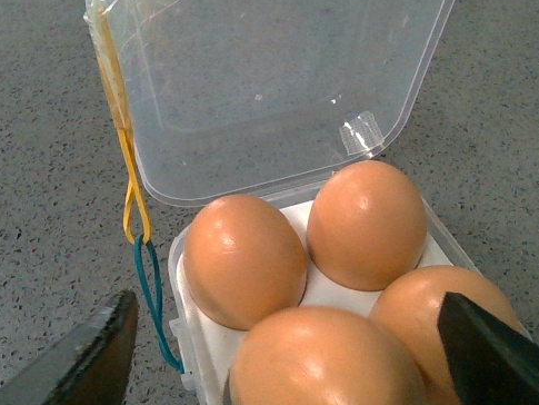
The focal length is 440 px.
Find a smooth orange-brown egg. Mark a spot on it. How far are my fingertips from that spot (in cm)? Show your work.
Where the fingertips would meet: pixel (280, 305), depth ≈ 10.0 cm
Smooth orange-brown egg: pixel (327, 389), depth ≈ 10.2 cm
Ahead = object depth - fingertip depth = 10.2 - 10.0 = 0.2 cm
Right of the fingertips ≈ 1.1 cm
Down from the fingertips ≈ 2.0 cm
Distance = sqrt(ahead^2 + right^2 + down^2) = sqrt(0.2^2 + 1.1^2 + 2.0^2) = 2.3 cm
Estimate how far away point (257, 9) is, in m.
0.135
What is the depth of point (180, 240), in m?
0.158
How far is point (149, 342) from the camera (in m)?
0.178
